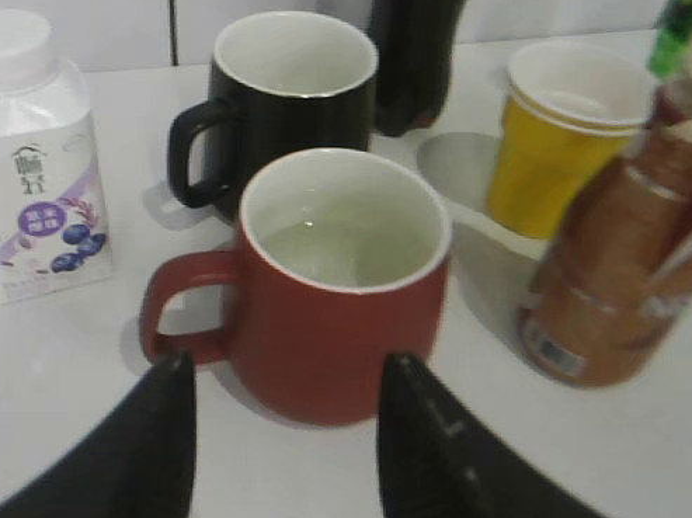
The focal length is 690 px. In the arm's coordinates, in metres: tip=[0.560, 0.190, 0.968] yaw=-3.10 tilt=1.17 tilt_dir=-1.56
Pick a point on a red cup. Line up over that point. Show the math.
Red cup: at (333, 270)
Going straight down, the gripper lands: below the picture
Gap right in the picture ≈ 0.030 m
Gap up in the picture ≈ 0.127 m
Picture right, in the arm's axes = (cos(yaw), sin(yaw)) = (cos(-3.10), sin(-3.10)) = (-0.999, -0.042)
Picture up, in the arm's axes = (-sin(yaw), cos(yaw)) = (0.042, -0.999)
Move = gap right · picture right + gap up · picture up = 0.030 · (-0.999, -0.042) + 0.127 · (0.042, -0.999) = (-0.025, -0.128) m
New position = tip + move = (0.560, 0.190) + (-0.025, -0.128) = (0.535, 0.062) m
Distance to move = √((-0.025)² + (-0.128)²) = 0.130 m
Lined up before moving (within 0.02 m)? 0.130 ≥ 0.02, so no
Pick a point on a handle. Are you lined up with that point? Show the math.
Handle: at (211, 268)
Going straight down, the gripper lands: below the picture
Gap right in the picture ≈ -0.019 m
Gap up in the picture ≈ 0.101 m
Picture right, in the arm's axes = (cos(yaw), sin(yaw)) = (cos(-3.10), sin(-3.10)) = (-0.999, -0.042)
Picture up, in the arm's axes = (-sin(yaw), cos(yaw)) = (0.042, -0.999)
Move = gap right · picture right + gap up · picture up = -0.019 · (-0.999, -0.042) + 0.101 · (0.042, -0.999) = (0.023, -0.100) m
New position = tip + move = (0.560, 0.190) + (0.023, -0.100) = (0.583, 0.090) m
Distance to move = √(0.023² + (-0.100)²) = 0.103 m
Lined up (within 0.02 m)? 0.103 ≥ 0.02, so no
